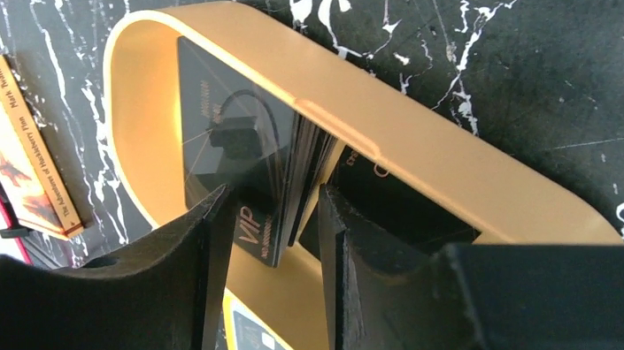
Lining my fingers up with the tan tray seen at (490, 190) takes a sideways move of 5 centimeters to the right.
